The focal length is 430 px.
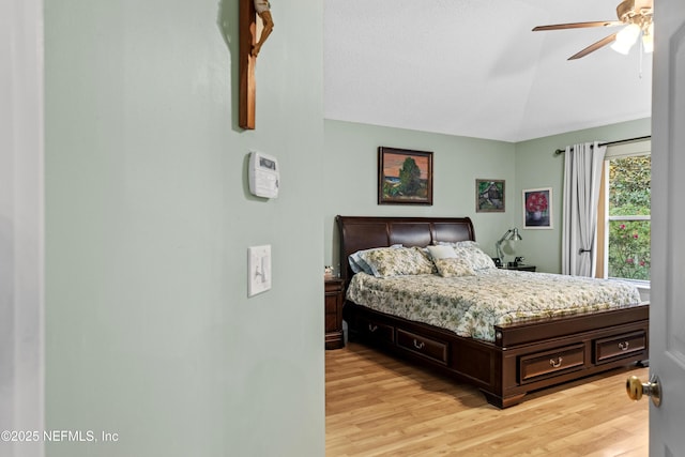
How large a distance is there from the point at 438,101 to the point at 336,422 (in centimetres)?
366

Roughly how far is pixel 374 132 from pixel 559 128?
8.02 feet

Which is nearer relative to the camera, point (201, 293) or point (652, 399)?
point (201, 293)

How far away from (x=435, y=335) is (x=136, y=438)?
312 cm

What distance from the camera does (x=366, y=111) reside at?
16.4 feet

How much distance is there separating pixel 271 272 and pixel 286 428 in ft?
1.34

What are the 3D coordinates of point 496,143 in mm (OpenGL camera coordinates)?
(2218, 1221, -6273)

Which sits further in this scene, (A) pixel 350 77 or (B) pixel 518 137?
(B) pixel 518 137

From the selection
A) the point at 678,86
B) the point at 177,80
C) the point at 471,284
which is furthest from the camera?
the point at 471,284

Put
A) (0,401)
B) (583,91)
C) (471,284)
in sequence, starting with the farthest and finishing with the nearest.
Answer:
(583,91) > (471,284) > (0,401)

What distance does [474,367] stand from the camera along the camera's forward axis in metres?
3.13

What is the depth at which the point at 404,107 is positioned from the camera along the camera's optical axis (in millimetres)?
5004

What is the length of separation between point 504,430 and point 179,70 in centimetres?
269

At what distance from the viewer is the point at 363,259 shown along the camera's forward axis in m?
4.79

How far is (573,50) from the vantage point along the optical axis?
4.01 meters

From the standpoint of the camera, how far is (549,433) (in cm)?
255

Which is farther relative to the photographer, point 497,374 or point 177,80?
point 497,374

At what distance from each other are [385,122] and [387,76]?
969 mm

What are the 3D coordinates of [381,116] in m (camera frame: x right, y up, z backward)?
(0.46, 1.33, -5.12)

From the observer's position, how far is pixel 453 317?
10.9 ft

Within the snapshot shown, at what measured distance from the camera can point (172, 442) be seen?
2.25 ft

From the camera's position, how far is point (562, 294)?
133 inches

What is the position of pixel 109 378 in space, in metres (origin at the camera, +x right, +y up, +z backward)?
(-0.30, -0.19, -0.56)
